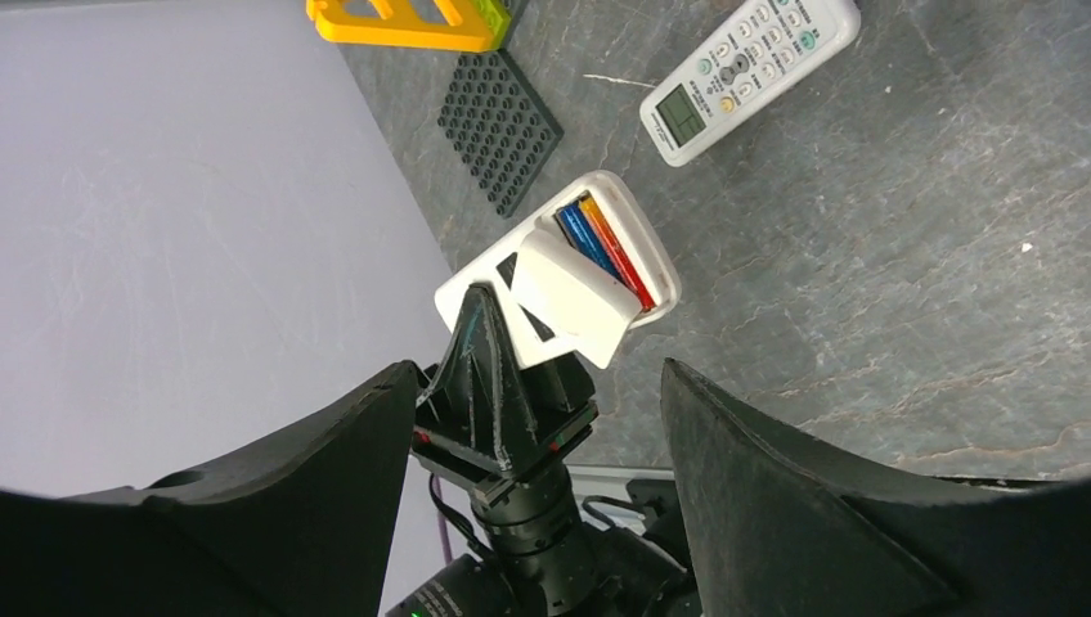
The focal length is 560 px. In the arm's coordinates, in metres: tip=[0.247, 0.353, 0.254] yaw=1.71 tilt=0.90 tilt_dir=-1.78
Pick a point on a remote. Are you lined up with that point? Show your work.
Remote: at (779, 37)
Spot straight below the gripper: (678, 293)
Offset right in the picture ≈ -0.068 m (measured parallel to the ground, though from here the point appears right of the landing spot)
Offset up in the picture ≈ 0.052 m
Picture right, in the arm's axes = (cos(yaw), sin(yaw)) = (cos(1.71), sin(1.71)) = (-0.139, 0.990)
Picture up, in the arm's axes = (-sin(yaw), cos(yaw)) = (-0.990, -0.139)
Move = offset right × picture right + offset up × picture up = -0.068 × (-0.139, 0.990) + 0.052 × (-0.990, -0.139) = (-0.042, -0.075) m
Target = tip + move = (0.247, 0.353) + (-0.042, -0.075) = (0.205, 0.278) m
Length of the move = √((-0.042)² + (-0.075)²) = 0.086 m
Lined up (within 0.02 m)? 0.086 ≥ 0.02, so no
